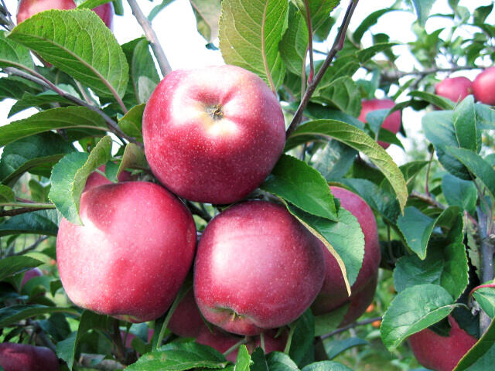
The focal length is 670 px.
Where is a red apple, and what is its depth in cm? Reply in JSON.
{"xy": [213, 132], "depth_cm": 33.3}
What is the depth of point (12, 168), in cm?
40.1
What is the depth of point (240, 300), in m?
0.344
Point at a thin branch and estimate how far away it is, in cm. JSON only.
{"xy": [70, 98], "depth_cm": 39.1}
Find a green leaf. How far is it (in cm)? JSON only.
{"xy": [356, 144], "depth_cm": 37.9}
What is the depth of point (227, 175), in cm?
34.2
